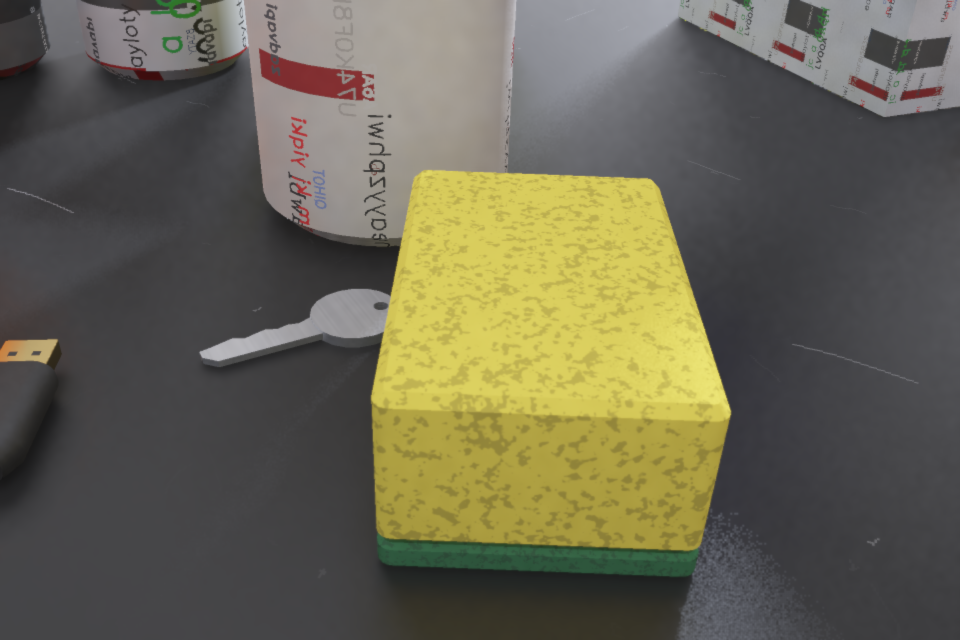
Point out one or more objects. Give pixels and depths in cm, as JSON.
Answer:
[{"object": "key", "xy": [324, 323], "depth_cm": 23.7}]

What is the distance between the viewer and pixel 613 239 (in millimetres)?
201

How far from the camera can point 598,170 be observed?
32.9cm

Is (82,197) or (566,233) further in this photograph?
(82,197)

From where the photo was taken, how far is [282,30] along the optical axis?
0.24 m

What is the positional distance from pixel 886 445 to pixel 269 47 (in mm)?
184

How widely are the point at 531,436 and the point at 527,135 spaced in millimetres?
217

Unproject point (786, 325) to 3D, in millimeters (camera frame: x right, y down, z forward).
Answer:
(82, 1, 249)

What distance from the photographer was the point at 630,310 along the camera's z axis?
177mm

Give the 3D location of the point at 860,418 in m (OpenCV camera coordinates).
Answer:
(0.088, 0.023, 0.217)

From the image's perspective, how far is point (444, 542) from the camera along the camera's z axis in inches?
6.79

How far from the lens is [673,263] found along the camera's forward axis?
0.633ft

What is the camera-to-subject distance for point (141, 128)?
1.140 ft

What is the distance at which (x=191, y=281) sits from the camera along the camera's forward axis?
258 millimetres

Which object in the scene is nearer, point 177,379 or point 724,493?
point 724,493

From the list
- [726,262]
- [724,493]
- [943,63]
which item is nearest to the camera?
[724,493]

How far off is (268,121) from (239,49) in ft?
0.51

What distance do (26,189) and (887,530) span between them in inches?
10.59
